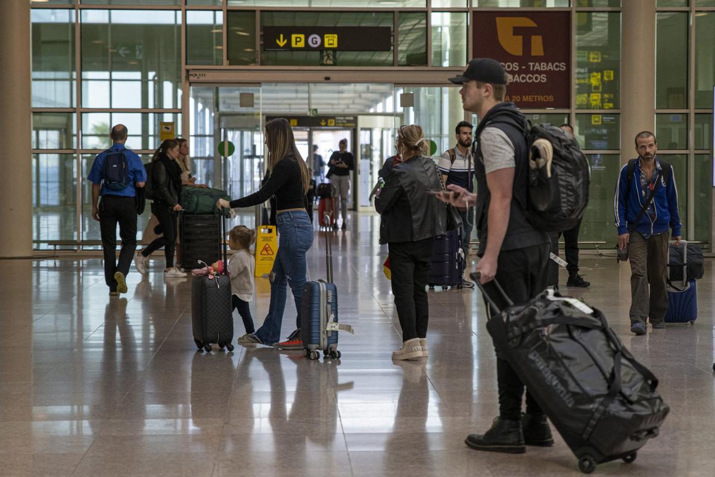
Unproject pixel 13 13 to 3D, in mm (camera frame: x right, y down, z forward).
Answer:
(-5607, -3665, 15578)

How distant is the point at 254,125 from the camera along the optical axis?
17.4 m

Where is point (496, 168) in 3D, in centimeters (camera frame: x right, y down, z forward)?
(63, -32, 434)

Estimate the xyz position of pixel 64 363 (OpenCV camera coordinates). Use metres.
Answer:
(-2.09, 0.89, 6.80)

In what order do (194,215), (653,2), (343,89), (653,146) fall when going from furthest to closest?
(343,89) > (653,2) > (194,215) > (653,146)

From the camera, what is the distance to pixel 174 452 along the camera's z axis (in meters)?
4.53

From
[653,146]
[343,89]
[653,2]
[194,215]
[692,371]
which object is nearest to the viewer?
[692,371]

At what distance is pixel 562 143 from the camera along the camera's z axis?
4.35m

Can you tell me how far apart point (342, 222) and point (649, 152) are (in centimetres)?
1574

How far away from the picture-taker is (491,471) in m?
4.23

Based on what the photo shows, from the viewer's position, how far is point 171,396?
574cm

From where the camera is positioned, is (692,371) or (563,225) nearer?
(563,225)

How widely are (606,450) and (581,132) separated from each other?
13.7 metres

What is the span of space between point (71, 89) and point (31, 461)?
13.4m

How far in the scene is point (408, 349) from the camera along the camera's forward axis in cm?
686

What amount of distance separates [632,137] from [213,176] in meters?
7.39

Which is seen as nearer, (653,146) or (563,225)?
(563,225)

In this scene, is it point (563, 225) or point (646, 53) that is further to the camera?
point (646, 53)

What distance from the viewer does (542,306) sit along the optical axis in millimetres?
4184

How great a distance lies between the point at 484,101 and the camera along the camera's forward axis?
4609 mm

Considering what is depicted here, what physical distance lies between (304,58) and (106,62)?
348 centimetres

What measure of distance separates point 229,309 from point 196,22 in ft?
34.9

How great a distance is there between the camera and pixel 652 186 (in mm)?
8102
